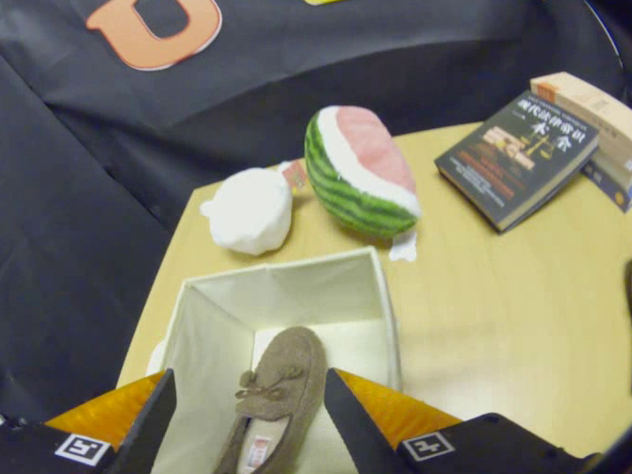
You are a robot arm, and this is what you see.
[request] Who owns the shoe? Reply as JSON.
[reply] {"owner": null, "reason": "The photo can't show who owns it."}
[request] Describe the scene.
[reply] A gripper with orange and black fingers is over an open cream box that holds a brown shoe with a bow. Behind the box, on a light wood-coloured table, are a white rounded soft-looking object and a plush watermelon slice, with books off to the right. Dark fabric hangs behind the table.
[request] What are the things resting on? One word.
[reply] Table
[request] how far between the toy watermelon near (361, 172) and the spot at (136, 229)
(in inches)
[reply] 29.5 in
